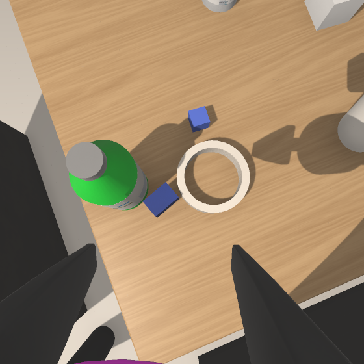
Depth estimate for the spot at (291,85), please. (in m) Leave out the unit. 0.42
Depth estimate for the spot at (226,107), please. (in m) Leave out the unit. 0.41
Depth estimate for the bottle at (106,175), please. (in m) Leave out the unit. 0.25
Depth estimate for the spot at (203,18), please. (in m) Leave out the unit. 0.43
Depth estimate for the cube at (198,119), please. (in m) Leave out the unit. 0.38
